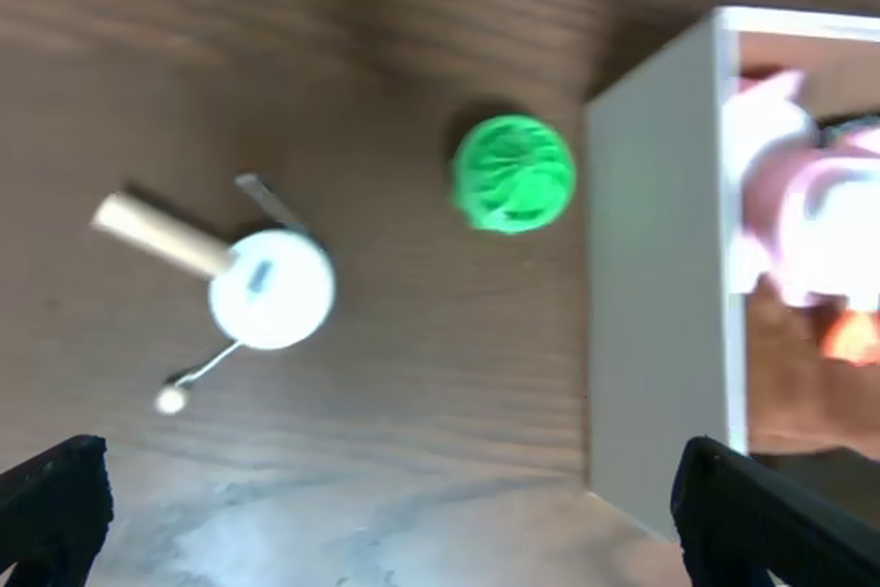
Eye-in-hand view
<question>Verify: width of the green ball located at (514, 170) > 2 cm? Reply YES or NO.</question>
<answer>YES</answer>
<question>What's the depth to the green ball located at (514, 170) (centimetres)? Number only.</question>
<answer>25.8</answer>
